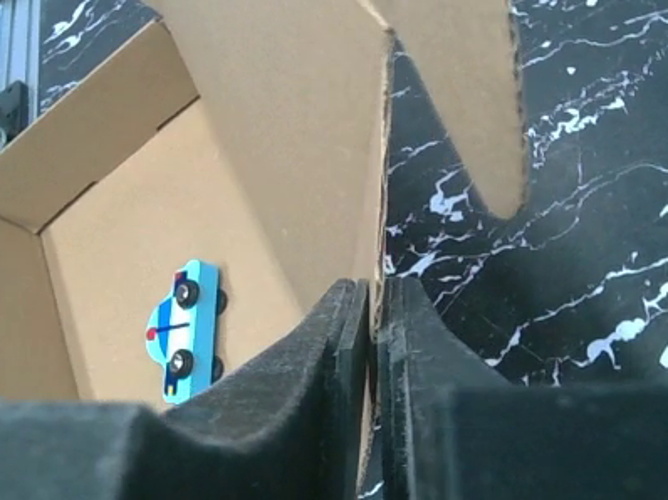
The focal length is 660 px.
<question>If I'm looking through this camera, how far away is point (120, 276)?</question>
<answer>0.443 m</answer>
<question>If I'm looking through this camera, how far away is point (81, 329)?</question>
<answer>0.441 m</answer>
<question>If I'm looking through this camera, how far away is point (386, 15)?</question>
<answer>0.118 m</answer>
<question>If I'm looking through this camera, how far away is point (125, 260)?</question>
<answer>0.446 m</answer>
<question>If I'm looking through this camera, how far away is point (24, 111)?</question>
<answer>0.676 m</answer>
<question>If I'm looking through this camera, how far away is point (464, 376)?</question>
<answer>0.081 m</answer>
